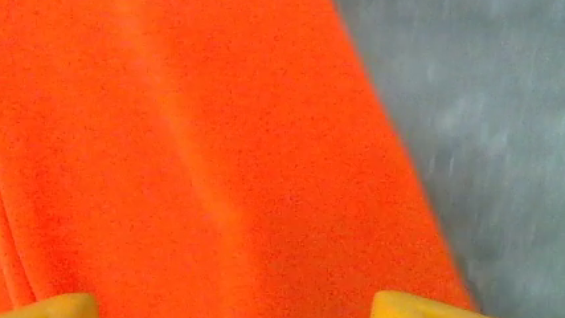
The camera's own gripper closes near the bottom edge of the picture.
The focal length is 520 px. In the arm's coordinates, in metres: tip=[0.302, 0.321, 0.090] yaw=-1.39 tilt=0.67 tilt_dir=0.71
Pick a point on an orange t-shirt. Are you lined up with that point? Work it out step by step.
Orange t-shirt: at (162, 101)
Where the gripper would land if lowered straight down: (315, 262)
Error right in the image: about -0.053 m
Error up in the image: about 0.052 m
Image right, in the arm's axes = (cos(yaw), sin(yaw)) = (cos(-1.39), sin(-1.39)) = (0.180, -0.984)
Image up, in the arm's axes = (-sin(yaw), cos(yaw)) = (0.984, 0.180)
Move = error right * image right + error up * image up = -0.053 * (0.180, -0.984) + 0.052 * (0.984, 0.180) = (0.042, 0.062) m
New position = tip + move = (0.302, 0.321) + (0.042, 0.062) = (0.344, 0.383) m
Length of the move = sqrt(0.042^2 + 0.062^2) = 0.075 m
Lined up (within 0.02 m)? 0.075 >= 0.02, so no
